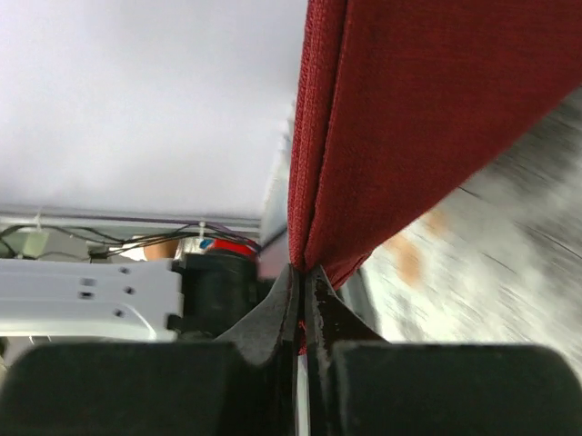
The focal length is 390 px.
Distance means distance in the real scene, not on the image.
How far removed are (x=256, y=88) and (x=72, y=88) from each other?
9.32 inches

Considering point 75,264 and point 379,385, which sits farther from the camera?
point 75,264

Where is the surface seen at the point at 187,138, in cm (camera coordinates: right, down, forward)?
(-15.4, -11.9, 59.6)

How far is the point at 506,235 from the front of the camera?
7.24 inches

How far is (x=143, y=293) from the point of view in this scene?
314 millimetres

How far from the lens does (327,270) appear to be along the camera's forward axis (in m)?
0.138

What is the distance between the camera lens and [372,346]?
0.034 meters

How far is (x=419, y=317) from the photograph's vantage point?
0.809 ft

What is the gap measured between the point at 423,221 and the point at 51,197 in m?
0.621

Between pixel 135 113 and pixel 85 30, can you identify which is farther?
pixel 135 113

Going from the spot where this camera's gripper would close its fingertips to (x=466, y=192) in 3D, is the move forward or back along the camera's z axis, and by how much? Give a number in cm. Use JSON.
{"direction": "forward", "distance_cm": 6.4}

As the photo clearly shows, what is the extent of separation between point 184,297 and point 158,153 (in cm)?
34.9

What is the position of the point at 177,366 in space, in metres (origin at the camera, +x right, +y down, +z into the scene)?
(-0.009, 0.012, 0.033)

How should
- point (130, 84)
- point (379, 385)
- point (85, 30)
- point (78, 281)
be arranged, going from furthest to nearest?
point (130, 84) → point (85, 30) → point (78, 281) → point (379, 385)

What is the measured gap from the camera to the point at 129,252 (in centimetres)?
71.8

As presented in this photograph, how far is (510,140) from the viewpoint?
0.165 metres

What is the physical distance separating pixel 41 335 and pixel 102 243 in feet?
1.465

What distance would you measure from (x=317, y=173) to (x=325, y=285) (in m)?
0.033

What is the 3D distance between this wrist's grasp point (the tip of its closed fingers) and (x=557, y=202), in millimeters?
110

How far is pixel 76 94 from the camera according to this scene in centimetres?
52.1

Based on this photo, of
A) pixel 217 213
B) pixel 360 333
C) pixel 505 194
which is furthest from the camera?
pixel 217 213

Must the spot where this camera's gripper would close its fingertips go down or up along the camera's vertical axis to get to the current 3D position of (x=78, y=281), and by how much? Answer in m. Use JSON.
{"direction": "down", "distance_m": 0.028}

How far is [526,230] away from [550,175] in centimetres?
2.6

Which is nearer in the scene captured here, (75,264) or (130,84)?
(75,264)

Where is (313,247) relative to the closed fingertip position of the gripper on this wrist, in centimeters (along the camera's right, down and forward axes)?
(0.2, -1.0, -2.1)

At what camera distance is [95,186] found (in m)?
0.646

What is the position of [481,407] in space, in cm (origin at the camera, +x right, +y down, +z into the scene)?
(1.5, 1.5, 3.0)
